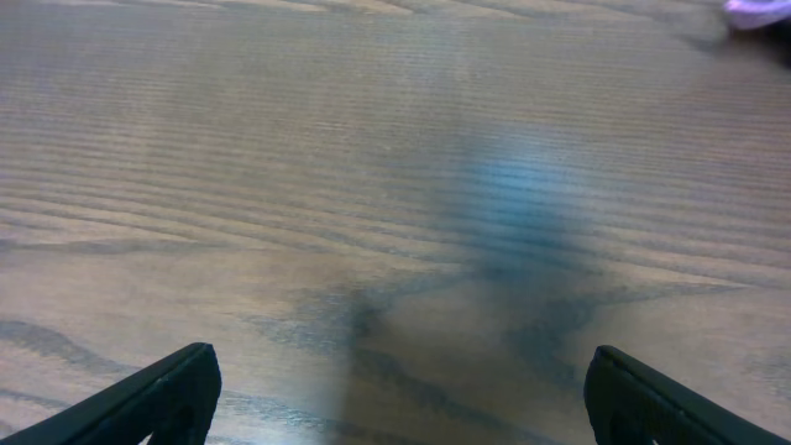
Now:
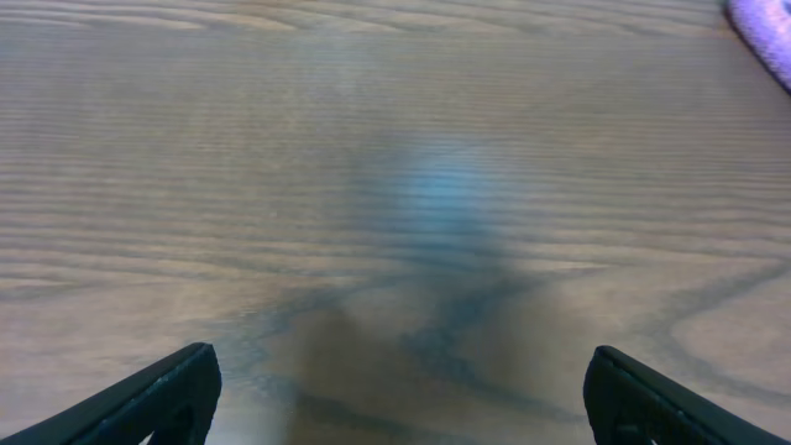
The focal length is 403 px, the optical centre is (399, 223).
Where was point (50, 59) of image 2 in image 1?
[192, 38]
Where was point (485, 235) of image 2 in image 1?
[600, 237]
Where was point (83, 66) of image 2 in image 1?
[218, 44]
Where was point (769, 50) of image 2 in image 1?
out of view
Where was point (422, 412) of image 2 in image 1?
[522, 411]
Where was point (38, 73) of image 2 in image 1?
[182, 50]
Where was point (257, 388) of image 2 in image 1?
[361, 362]
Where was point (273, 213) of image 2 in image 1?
[384, 194]
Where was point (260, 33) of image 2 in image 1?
[378, 17]
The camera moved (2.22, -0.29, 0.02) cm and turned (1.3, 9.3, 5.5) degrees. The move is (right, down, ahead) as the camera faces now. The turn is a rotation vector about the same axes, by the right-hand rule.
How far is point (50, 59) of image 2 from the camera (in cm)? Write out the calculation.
In image 1: (192, 38)
Lens distortion: small
With the camera's turn undone = (192, 38) rotated by (-1.3, -9.3, -5.5) degrees = (85, 55)
Parallax in x = 85 - 50 = 35 px
Pixels from centre = 85 - 399 = -314 px
Depth = (focal length * move right - pixels from centre * move ahead) / parallax = (403 * 2.22 - (-314) * 0.02) / 35 = (894.66 - (-6.28)) / 35 = 900.94 / 35 = 25.7 cm
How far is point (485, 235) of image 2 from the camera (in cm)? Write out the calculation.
In image 1: (600, 237)
Lens distortion: small
With the camera's turn undone = (600, 237) rotated by (-1.3, -9.3, -5.5) degrees = (525, 230)
Parallax in x = 525 - 485 = 40 px
Pixels from centre = 525 - 399 = 126 px
Depth = (focal length * move right - pixels from centre * move ahead) / parallax = (403 * 2.22 - 126 * 0.02) / 40 = (894.66 - 2.52) / 40 = 892.14 / 40 = 22.3 cm
